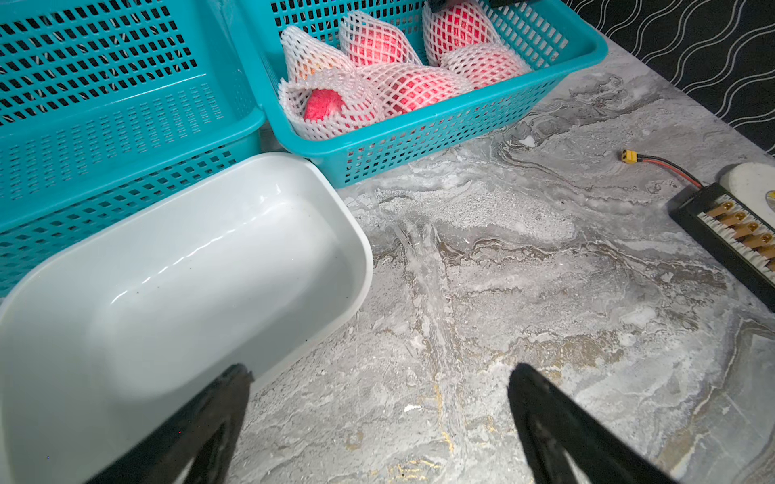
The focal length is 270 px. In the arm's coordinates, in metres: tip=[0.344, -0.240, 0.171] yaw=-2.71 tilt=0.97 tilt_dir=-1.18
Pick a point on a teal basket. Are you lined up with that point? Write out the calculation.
Teal basket: pixel (130, 111)
Where the gripper would land, going straight down: (370, 385)
Error right in the picture ≈ -0.306 m
Error up in the picture ≈ 0.282 m
Picture right, in the arm's axes = (cos(yaw), sin(yaw)) = (cos(-2.71), sin(-2.71)) = (-0.908, -0.418)
Picture up, in the arm's axes = (-sin(yaw), cos(yaw)) = (0.418, -0.908)
Move = error right · picture right + error up · picture up = -0.306 · (-0.908, -0.418) + 0.282 · (0.418, -0.908) = (0.396, -0.128) m
New position = tip + move = (0.344, -0.240) + (0.396, -0.128) = (0.740, -0.368) m
Length of the move = √(0.396² + (-0.128)²) = 0.416 m
Lined up (within 0.02 m)? 0.416 ≥ 0.02, so no
